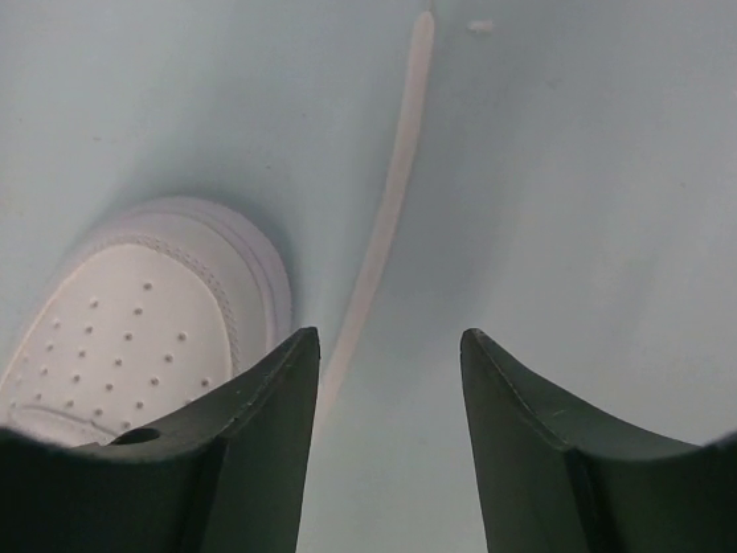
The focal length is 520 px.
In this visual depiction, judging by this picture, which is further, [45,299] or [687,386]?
[687,386]

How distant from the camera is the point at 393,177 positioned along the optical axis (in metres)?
0.19

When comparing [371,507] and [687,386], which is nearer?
[687,386]

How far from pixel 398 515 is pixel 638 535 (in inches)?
7.38

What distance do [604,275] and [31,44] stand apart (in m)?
0.23

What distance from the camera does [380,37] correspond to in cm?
18.6

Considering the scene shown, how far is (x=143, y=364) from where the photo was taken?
0.513ft

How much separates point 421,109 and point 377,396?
11.3cm

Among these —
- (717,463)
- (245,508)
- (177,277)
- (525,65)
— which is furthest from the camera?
(525,65)

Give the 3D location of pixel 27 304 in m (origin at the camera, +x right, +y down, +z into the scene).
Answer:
(-0.141, 0.012, 0.218)

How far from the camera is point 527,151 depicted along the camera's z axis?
188 millimetres

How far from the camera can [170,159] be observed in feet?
0.66

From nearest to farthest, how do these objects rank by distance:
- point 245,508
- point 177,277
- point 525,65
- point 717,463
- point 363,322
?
1. point 717,463
2. point 245,508
3. point 177,277
4. point 525,65
5. point 363,322

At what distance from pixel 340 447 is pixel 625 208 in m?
0.15

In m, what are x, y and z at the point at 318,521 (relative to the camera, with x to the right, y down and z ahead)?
(-0.022, 0.106, 0.223)

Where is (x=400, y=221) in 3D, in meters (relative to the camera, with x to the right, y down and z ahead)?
(0.012, -0.021, 0.197)

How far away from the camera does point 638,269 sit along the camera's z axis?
0.19 metres

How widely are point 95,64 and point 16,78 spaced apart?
0.03 m

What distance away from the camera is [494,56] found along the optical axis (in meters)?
0.18

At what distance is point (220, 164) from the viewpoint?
200 millimetres

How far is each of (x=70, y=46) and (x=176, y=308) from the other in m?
0.12

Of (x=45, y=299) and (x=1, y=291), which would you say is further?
(x=1, y=291)

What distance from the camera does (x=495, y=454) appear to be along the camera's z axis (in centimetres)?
10.2
